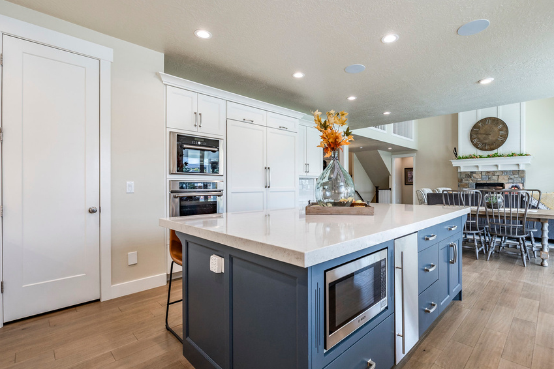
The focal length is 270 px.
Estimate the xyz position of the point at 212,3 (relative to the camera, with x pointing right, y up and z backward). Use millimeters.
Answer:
(-469, 1349, -2120)

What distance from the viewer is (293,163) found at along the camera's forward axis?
4.21 meters

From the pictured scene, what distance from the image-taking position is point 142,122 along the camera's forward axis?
9.16 ft

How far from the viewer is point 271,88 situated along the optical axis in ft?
12.5

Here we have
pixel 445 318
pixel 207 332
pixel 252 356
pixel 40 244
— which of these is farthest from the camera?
pixel 40 244

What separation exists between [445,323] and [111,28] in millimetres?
3652

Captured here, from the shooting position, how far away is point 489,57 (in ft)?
8.86

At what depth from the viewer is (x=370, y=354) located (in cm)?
112

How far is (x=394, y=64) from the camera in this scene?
2.96 m

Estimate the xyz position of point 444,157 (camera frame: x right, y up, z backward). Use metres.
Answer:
(5.81, 0.92, -8.89)

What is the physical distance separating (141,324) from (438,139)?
393 inches

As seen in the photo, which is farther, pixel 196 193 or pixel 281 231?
pixel 196 193

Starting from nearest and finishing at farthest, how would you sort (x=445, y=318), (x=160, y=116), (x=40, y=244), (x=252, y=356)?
1. (x=252, y=356)
2. (x=445, y=318)
3. (x=40, y=244)
4. (x=160, y=116)

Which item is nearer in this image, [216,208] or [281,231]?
[281,231]

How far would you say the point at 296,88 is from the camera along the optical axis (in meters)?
3.79

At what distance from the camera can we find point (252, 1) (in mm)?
2077

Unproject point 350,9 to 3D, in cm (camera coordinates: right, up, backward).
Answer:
(58, 134, -209)

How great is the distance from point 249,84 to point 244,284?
3.11 metres

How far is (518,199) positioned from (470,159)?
220 inches

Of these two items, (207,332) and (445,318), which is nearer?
(207,332)

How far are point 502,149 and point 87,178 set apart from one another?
992 cm

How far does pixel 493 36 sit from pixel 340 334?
9.61ft

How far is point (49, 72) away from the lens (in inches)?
93.2
